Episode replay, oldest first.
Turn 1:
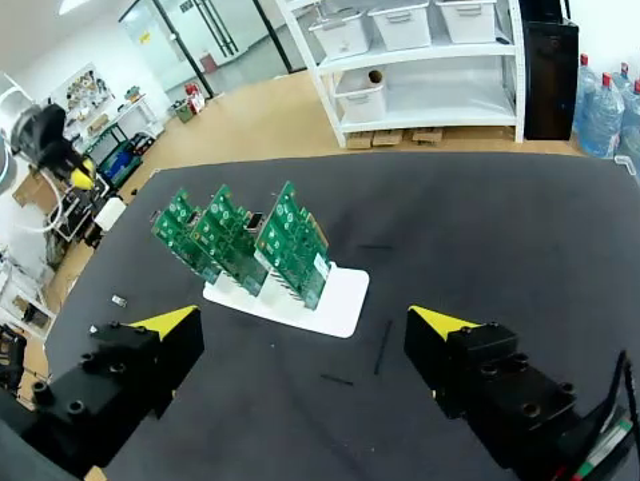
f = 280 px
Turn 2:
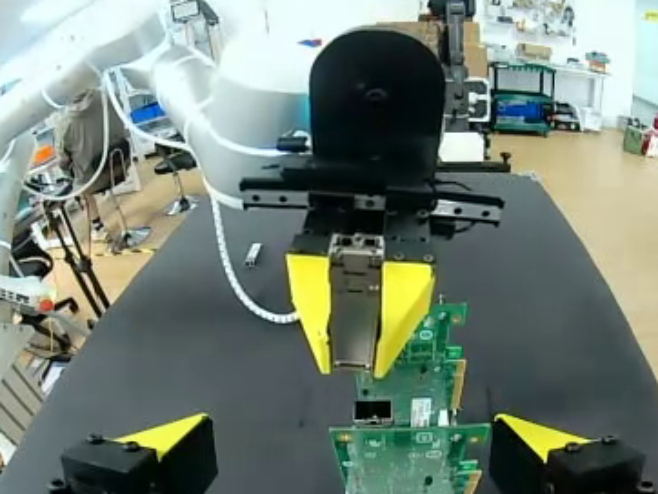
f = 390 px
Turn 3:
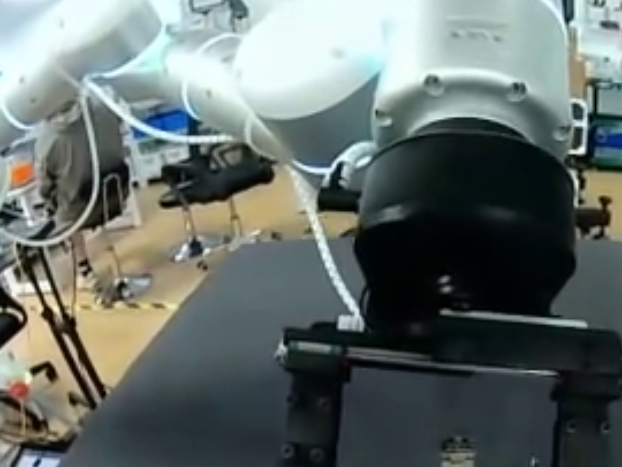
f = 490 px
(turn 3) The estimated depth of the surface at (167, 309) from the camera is 2.41 meters.
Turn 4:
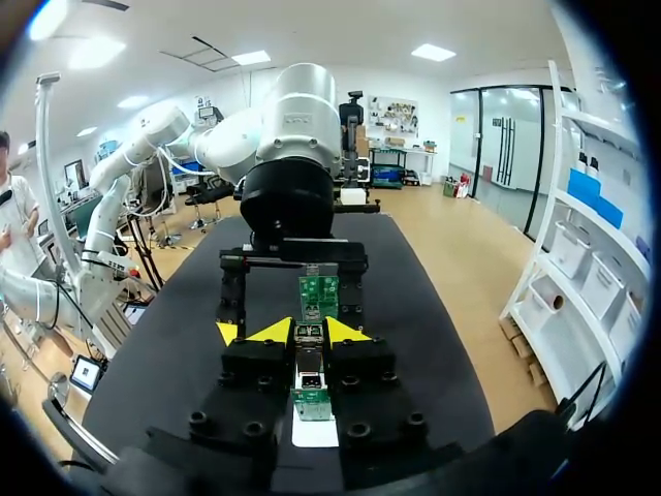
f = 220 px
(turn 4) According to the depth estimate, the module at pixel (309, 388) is 0.15 meters from the camera.
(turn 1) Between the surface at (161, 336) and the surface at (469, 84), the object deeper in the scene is the surface at (469, 84).
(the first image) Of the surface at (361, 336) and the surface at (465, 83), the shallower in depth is the surface at (361, 336).
